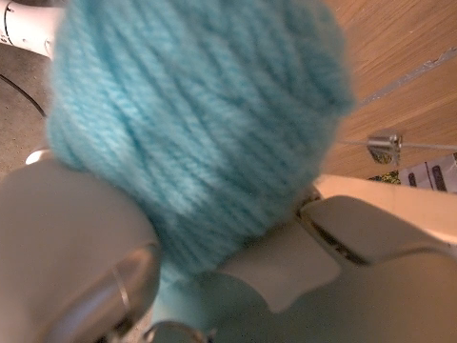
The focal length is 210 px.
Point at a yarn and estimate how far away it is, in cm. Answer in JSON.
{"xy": [204, 98], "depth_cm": 5.5}
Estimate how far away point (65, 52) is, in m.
0.06
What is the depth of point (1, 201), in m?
0.06
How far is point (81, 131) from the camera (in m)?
0.06
